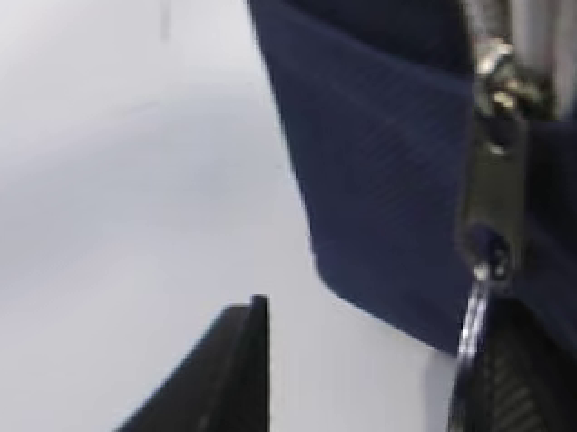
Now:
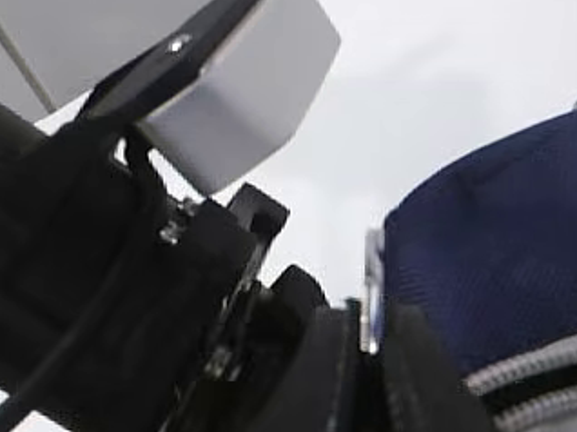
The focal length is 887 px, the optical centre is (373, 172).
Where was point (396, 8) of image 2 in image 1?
out of view
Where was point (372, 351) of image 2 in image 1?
on the gripper
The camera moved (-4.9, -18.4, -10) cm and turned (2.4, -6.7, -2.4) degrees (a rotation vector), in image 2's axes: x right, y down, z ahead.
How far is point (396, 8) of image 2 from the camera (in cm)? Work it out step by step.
Same point in image 1: out of view, so can't triangulate
Depth by eye: about 71.1 cm
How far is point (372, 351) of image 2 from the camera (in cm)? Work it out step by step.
Same point in image 1: it moves with the camera, so can't triangulate
Depth by eye: about 10.6 cm
